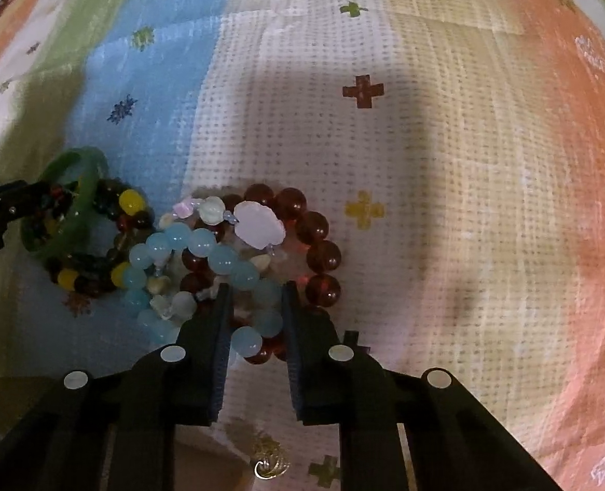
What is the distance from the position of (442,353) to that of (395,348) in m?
0.02

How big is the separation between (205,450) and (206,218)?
0.355 feet

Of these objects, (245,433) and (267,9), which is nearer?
(245,433)

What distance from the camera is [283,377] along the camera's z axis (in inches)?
4.80

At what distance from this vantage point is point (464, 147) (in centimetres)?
12.8

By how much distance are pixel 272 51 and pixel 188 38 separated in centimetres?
6.2

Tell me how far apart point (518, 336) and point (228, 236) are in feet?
0.45

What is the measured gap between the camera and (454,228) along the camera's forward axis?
12.3 centimetres

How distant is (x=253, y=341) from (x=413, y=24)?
7.12 inches

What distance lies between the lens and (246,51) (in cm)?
15.0

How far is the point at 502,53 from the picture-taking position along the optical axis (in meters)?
0.13

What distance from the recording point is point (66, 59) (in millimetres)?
179

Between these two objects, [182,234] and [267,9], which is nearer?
[182,234]

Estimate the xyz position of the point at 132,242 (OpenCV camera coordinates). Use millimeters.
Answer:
(-83, 0, 141)

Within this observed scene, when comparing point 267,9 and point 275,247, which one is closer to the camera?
point 275,247

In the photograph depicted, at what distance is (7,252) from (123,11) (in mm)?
215

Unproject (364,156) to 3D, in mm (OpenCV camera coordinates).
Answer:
(27, -38, 133)

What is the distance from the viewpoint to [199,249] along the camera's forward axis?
12.4 centimetres

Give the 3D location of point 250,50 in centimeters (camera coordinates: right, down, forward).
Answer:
(-2.6, -10.7, 15.0)

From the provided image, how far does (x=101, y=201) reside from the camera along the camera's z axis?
0.472 ft

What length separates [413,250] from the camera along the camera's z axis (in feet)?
0.41
